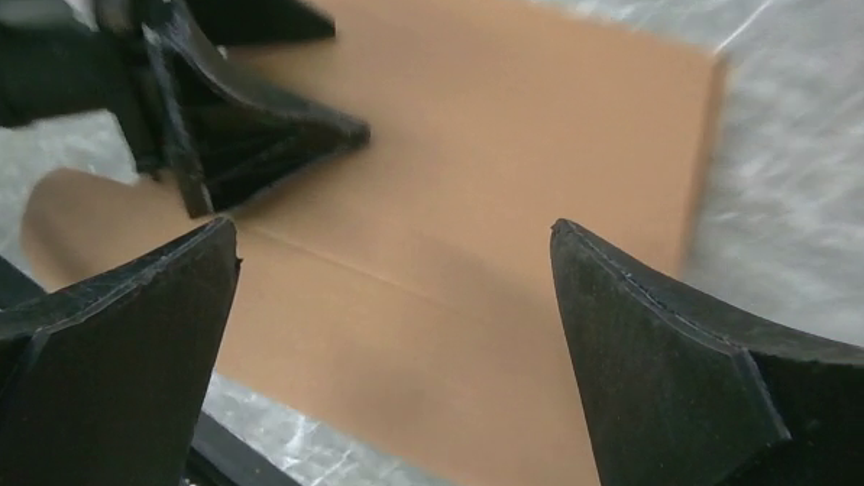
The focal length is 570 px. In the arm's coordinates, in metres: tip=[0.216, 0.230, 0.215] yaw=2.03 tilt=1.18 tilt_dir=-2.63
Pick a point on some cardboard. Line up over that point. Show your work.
Cardboard: at (397, 317)
Spot straight below the gripper: (440, 281)
Offset right in the image: about -0.020 m
Offset up in the image: about -0.017 m
Image right, in the arm's axes = (cos(yaw), sin(yaw)) = (cos(2.03), sin(2.03)) = (-0.443, 0.896)
Image up, in the arm's axes = (-sin(yaw), cos(yaw)) = (-0.896, -0.443)
Move = offset right * image right + offset up * image up = -0.020 * (-0.443, 0.896) + (-0.017) * (-0.896, -0.443) = (0.024, -0.010) m
New position = tip + move = (0.216, 0.230) + (0.024, -0.010) = (0.240, 0.220) m
Length of the move = sqrt(0.024^2 + (-0.010)^2) = 0.026 m
Lined up before the move (within 0.02 m)? 0.026 >= 0.02, so no
